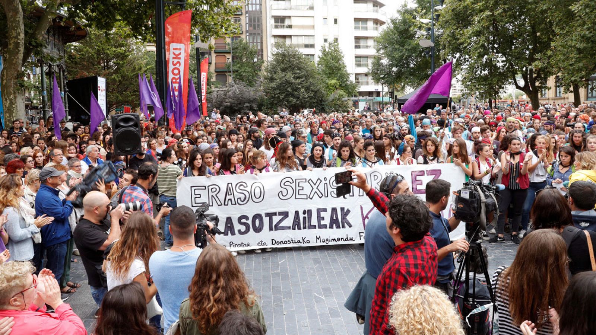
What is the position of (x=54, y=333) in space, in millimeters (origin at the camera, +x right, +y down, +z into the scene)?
(-1451, 989, 2990)

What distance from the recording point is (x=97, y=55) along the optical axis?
4294 centimetres

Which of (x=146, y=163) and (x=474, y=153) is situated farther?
(x=474, y=153)

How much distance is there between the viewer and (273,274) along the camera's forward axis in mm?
7207

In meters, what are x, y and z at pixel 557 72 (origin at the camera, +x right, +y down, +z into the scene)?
(13.43, -4.93, 25.97)

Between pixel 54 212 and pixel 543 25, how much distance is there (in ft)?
97.7

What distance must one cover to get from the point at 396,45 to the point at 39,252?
4668 cm

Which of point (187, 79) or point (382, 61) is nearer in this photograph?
point (187, 79)

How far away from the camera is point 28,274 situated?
10.3ft

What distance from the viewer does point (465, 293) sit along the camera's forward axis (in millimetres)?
4004

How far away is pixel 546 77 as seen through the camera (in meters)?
31.2

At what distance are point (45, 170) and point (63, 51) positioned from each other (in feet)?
94.1

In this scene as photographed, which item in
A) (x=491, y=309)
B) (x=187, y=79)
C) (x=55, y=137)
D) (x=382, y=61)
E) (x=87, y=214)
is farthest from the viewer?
(x=382, y=61)

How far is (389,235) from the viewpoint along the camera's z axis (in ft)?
12.7

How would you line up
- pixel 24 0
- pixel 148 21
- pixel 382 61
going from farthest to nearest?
pixel 382 61 → pixel 148 21 → pixel 24 0

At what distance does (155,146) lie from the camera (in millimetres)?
11531

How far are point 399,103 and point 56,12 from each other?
19.5 m

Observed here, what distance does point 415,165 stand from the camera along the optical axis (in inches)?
329

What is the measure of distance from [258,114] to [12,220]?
15.1m

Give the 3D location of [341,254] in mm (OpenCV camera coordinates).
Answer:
(691, 1397, 8055)

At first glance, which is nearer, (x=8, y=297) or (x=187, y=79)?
(x=8, y=297)

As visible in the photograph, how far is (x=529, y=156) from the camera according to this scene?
7922 millimetres

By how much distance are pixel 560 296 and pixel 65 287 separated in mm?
6108
